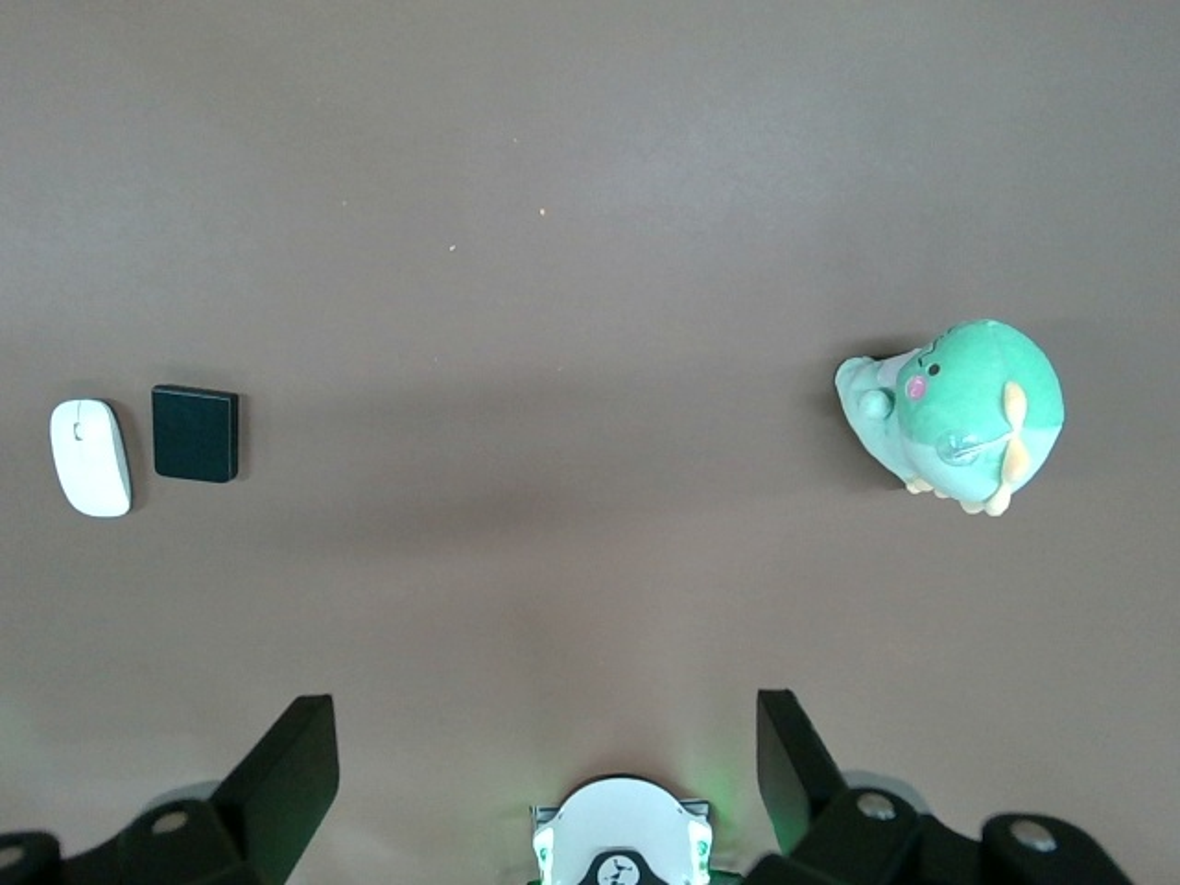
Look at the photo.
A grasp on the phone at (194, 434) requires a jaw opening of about 8 cm.
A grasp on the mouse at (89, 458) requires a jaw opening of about 7 cm.
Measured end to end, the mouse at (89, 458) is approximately 11 cm.
